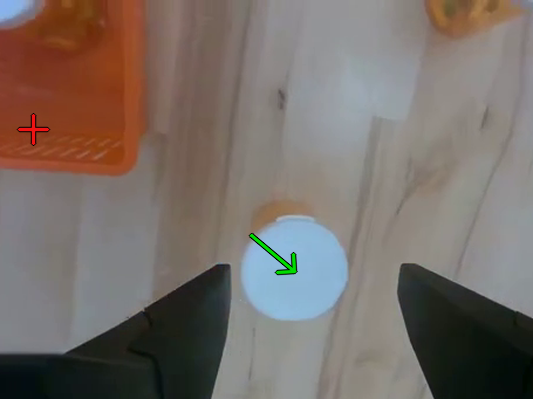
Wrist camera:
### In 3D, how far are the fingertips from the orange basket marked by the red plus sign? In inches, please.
7.1 inches

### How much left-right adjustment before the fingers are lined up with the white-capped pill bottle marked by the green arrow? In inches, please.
0.2 inches to the left

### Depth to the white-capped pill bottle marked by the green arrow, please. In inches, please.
6.2 inches

